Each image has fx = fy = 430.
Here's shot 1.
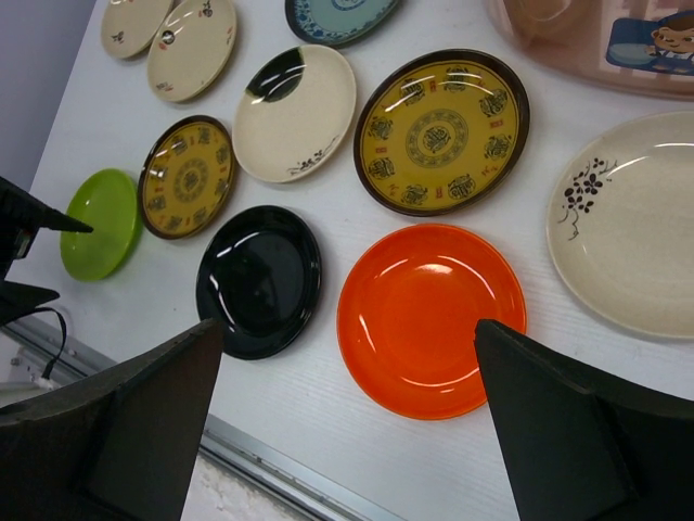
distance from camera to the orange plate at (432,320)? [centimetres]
Maybe 33.6cm.
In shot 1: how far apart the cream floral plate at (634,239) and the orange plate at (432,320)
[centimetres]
About 15.1cm, straight-line.
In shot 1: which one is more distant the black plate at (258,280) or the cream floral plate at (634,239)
The black plate.
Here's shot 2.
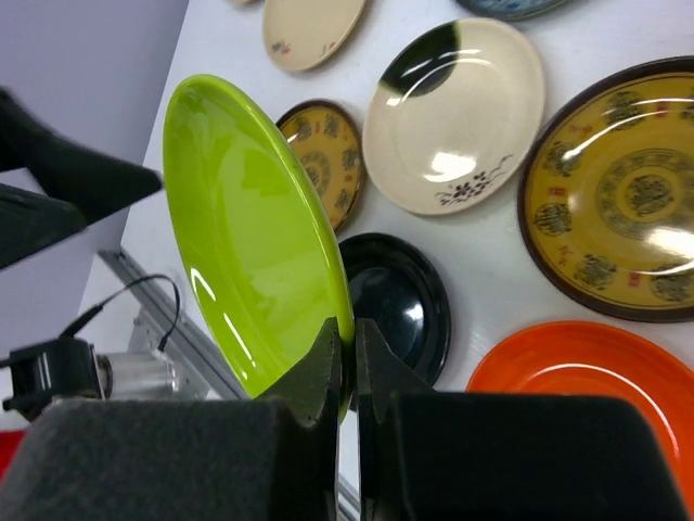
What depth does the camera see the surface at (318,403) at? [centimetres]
Looks like 7.8cm.
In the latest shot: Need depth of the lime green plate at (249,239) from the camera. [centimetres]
Roughly 19.9cm.
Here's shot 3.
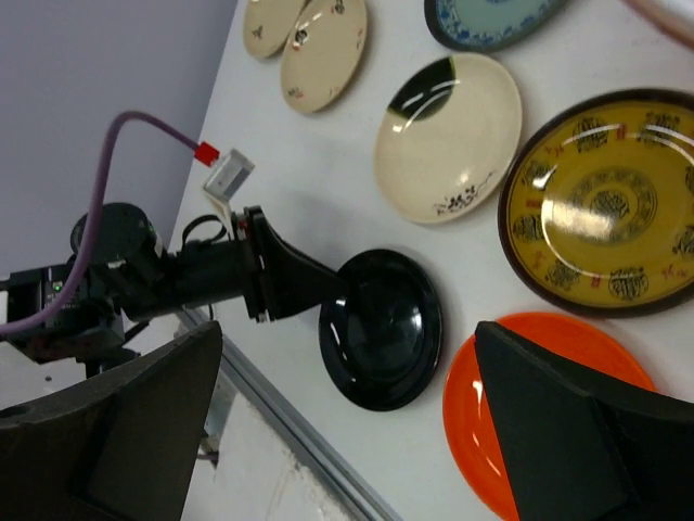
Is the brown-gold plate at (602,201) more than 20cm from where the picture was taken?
yes
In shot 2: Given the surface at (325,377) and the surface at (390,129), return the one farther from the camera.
The surface at (390,129), by depth.
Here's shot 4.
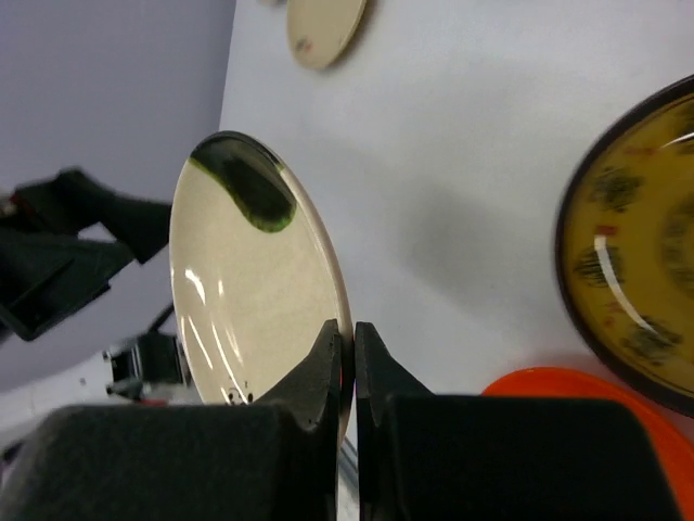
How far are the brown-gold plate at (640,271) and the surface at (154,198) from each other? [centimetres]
Best guess: 72.9cm.
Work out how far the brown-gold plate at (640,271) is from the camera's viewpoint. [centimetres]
Approximately 20.9cm.
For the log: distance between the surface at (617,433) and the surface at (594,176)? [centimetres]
~22.3cm
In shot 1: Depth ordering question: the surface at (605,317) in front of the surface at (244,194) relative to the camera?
yes
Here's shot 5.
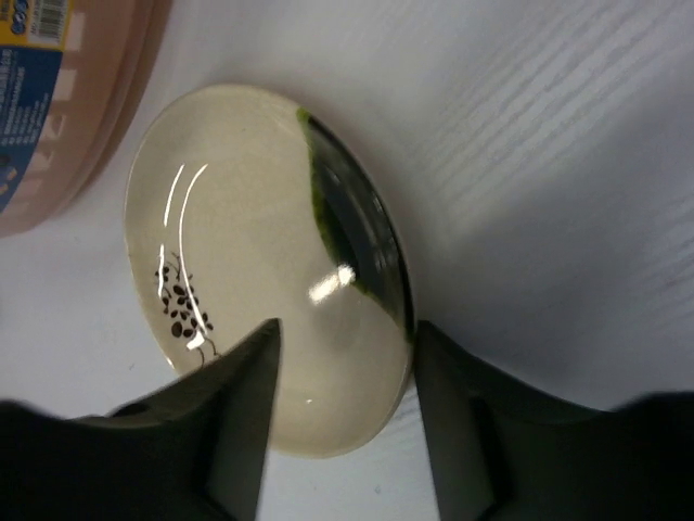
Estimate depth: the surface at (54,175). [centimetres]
Roughly 19.4cm from the viewpoint.
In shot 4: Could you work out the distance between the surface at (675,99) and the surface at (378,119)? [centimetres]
~22.5cm
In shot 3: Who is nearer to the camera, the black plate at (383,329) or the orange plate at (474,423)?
It looks like the orange plate is nearer.
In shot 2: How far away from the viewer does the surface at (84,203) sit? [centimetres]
27.3cm.
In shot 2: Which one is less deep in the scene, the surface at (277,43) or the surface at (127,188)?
The surface at (127,188) is closer to the camera.
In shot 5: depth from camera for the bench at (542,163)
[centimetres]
It's roughly 11.4cm from the lens.
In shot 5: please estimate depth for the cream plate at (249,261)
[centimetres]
I'd say 18.2cm.
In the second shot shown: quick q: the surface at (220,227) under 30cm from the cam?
yes
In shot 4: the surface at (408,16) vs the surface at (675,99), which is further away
Probably the surface at (408,16).
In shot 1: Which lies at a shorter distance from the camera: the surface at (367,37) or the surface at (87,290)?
The surface at (367,37), it seems.
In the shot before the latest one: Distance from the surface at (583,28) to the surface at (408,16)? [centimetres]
15.3cm or so.
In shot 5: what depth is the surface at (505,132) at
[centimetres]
Close to 11.6cm.
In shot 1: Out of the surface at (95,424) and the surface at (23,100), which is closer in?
Pretty sure it's the surface at (95,424).
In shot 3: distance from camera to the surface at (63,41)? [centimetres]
Its depth is about 60.9cm.
